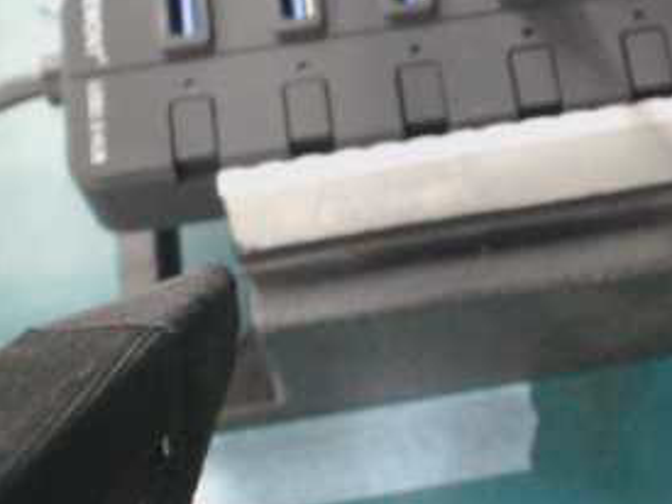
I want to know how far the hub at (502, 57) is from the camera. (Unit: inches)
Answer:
around 11.3 inches
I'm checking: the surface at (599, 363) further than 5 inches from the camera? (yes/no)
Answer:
yes
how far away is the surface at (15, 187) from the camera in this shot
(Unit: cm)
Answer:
around 35.6 centimetres
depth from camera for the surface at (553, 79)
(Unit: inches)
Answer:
around 11.2 inches
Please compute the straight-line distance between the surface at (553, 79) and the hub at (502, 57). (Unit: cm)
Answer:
around 1.0 centimetres
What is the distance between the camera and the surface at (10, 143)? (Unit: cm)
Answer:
around 36.2 centimetres
